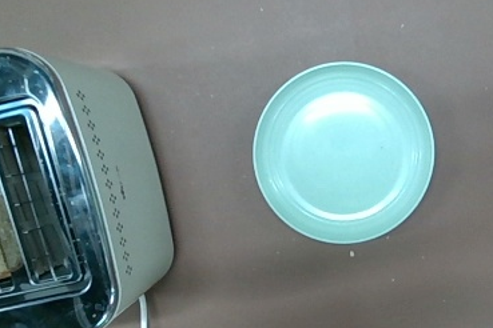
1. What's nearer the camera in this picture, the blue plate at pixel (345,144) or the toaster?
the toaster
2. In the real world, how wide is the blue plate at pixel (345,144)? Give it in cm.
19.9 cm
